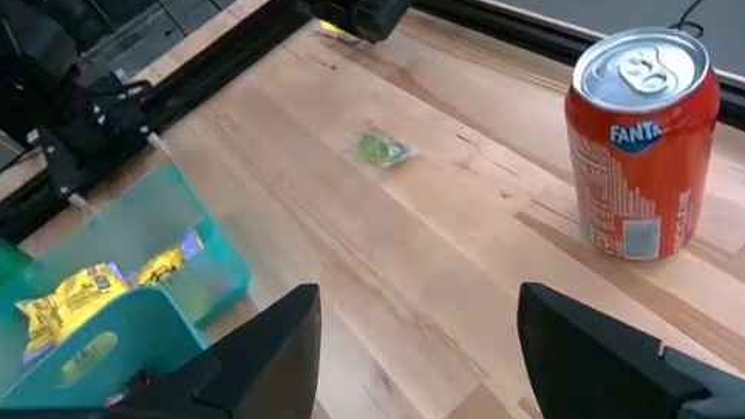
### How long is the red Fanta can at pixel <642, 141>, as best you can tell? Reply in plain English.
12.7 centimetres, roughly.

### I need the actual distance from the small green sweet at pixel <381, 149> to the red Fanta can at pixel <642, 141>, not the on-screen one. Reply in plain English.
I get 24.9 centimetres.

